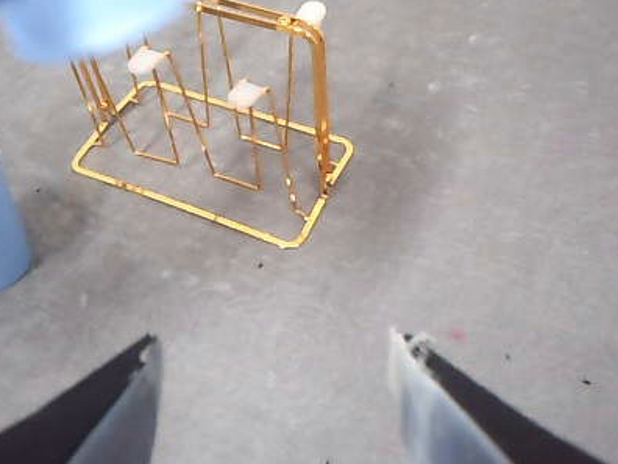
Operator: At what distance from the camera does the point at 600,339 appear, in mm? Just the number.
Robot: 506
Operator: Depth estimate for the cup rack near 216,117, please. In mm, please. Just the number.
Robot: 651
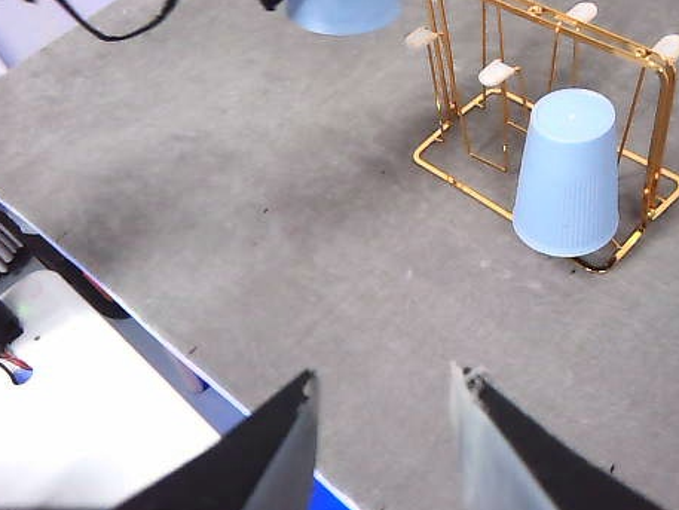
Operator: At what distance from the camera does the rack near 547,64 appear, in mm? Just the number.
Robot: 694
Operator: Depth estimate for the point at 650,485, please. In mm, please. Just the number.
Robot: 432
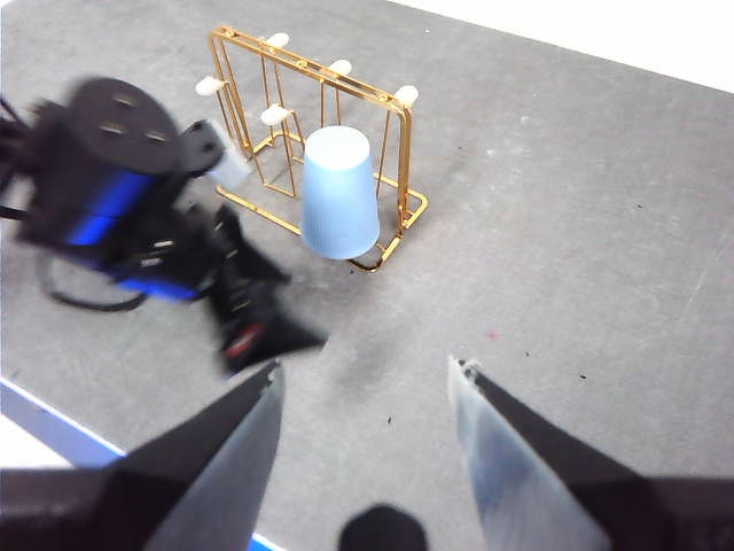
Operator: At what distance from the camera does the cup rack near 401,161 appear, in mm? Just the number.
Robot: 472
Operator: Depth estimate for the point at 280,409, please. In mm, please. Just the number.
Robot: 119
